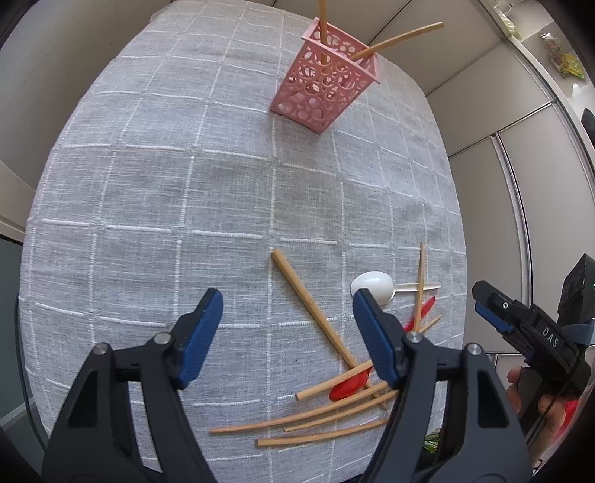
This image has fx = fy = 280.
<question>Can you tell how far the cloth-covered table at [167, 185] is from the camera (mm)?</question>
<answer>160</answer>
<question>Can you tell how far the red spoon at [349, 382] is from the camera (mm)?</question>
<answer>177</answer>
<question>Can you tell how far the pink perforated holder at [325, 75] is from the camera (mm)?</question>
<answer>165</answer>
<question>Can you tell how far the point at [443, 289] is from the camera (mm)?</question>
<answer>267</answer>
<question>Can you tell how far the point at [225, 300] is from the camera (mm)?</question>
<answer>161</answer>
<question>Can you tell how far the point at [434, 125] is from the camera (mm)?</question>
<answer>372</answer>
